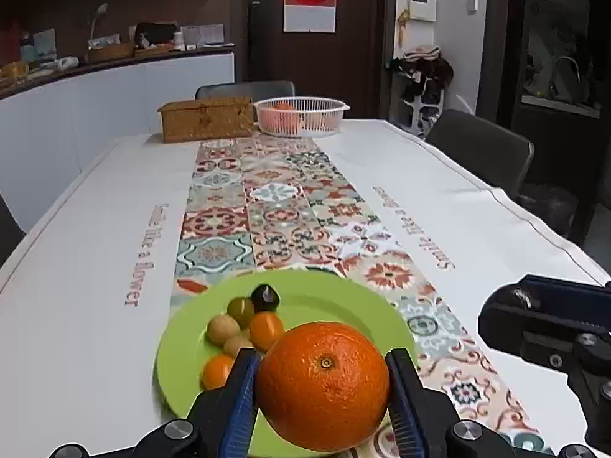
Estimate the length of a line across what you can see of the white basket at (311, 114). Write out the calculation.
Real size ≈ 22.7 cm
Edges: (257, 116), (342, 116)
Size in pixels = 342 − 257 = 85 px
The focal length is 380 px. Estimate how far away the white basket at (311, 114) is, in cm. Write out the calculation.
Distance = focal length × real size ÷ size in pixels = 380 × 22.7 ÷ 85 = 101.5 cm
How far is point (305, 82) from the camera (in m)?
2.220
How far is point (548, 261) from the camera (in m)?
0.476
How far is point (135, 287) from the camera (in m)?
0.402
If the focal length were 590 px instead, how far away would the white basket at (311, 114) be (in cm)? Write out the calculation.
Distance = focal length × real size ÷ size in pixels = 590 × 22.7 ÷ 85 = 157.6 cm
